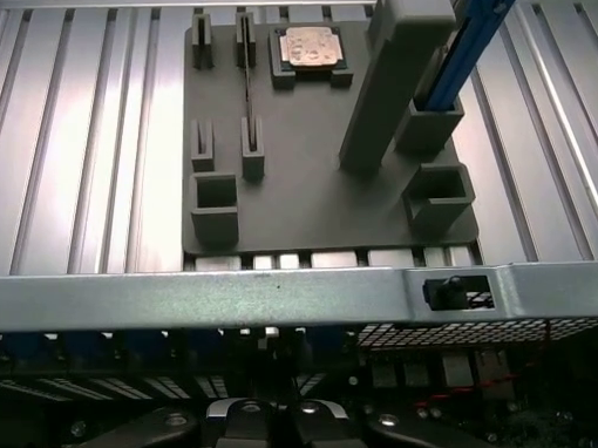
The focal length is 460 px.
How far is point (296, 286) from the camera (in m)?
0.13
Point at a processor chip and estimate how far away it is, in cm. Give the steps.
Position in the image: (307, 47)
Edges: (280, 47), (340, 47)
Apparent span = 340 − 280 = 60 px
Physical span ≈ 5.0 cm
Depth = focal length × physical span / apparent span = 460 × 5.0 / 60 = 38.3 cm
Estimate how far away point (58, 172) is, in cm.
35.6
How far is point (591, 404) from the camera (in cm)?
25.8
